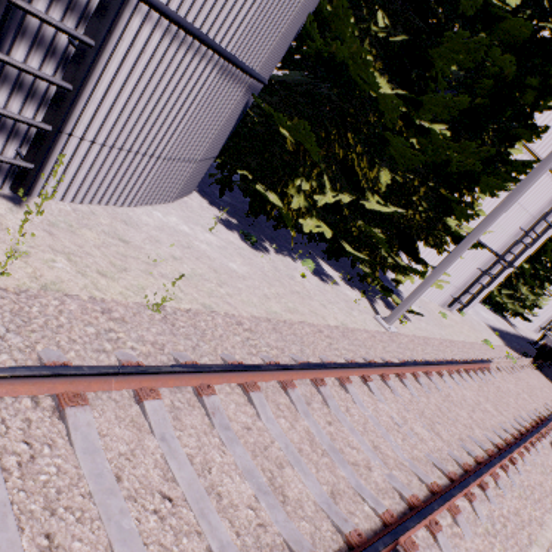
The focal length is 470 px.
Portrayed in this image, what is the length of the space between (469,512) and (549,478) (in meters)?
4.97

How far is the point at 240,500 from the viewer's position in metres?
3.94

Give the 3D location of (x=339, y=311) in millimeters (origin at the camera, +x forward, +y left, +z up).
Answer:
(10710, -1306, -798)

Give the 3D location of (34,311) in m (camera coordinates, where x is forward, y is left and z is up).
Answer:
(4.12, 2.26, -0.33)

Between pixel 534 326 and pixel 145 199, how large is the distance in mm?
36683

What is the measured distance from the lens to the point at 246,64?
25.6 ft

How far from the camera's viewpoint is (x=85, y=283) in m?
5.16

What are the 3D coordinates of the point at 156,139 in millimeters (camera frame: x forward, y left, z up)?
(7043, 1858, 2059)

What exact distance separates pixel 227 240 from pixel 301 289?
1906 millimetres

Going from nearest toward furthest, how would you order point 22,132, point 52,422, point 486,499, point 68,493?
point 68,493 < point 52,422 < point 22,132 < point 486,499

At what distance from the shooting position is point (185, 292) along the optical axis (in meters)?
6.63

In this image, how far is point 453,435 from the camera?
339 inches

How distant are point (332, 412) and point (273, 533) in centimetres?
257

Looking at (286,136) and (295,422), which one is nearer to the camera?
(295,422)

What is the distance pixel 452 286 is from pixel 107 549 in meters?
18.5

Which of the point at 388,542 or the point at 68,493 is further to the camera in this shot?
the point at 388,542

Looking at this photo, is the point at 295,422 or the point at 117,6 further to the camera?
the point at 295,422

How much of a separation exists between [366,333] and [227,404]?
6045mm

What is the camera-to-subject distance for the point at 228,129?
376 inches

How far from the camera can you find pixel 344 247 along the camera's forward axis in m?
12.0

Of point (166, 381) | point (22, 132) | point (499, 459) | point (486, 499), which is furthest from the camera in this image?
point (499, 459)

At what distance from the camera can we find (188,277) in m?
7.08

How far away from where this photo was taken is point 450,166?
12.2 m
